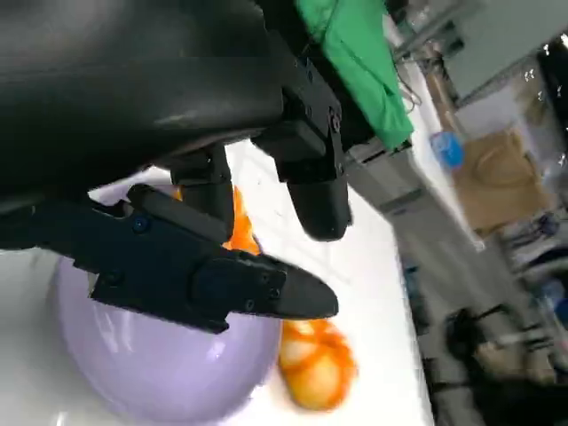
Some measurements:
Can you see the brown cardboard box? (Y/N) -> Y.
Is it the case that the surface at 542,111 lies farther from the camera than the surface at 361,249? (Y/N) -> Y.
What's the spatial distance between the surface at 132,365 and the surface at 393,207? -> 1102 millimeters.
